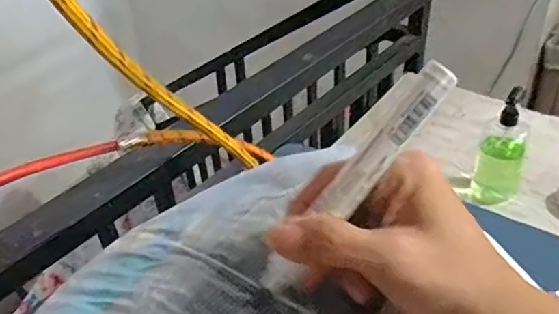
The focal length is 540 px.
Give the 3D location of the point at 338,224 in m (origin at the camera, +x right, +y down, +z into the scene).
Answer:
(0.025, 0.029, 0.228)

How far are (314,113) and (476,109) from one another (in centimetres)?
59.9

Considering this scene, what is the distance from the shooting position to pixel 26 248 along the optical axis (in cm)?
63.8

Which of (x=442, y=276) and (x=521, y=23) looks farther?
(x=521, y=23)

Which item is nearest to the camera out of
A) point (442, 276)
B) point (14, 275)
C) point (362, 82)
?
point (442, 276)

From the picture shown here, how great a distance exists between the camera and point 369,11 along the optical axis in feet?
4.38

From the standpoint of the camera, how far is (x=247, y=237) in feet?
0.95

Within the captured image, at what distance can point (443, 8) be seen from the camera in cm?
212.1

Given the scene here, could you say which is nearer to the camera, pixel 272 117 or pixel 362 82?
pixel 362 82

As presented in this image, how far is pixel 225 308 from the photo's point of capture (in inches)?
10.27

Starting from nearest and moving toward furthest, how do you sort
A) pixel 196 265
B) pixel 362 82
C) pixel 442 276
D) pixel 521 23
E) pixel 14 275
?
1. pixel 442 276
2. pixel 196 265
3. pixel 14 275
4. pixel 362 82
5. pixel 521 23

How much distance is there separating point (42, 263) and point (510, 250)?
62.9cm

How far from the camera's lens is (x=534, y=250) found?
0.76 m

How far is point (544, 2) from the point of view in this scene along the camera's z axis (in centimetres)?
192.1

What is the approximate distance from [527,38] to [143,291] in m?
2.13

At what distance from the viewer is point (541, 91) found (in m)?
2.24

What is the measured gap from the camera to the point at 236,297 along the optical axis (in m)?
0.27

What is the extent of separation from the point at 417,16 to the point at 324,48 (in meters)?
0.36

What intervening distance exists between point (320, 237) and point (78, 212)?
540 millimetres

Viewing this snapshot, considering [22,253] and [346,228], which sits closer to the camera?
[346,228]

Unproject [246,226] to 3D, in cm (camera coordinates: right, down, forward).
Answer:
(-1.8, 3.9, 29.6)

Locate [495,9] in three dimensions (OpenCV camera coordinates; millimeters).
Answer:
(824, -561, 2040)

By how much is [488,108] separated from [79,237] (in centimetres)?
86.5
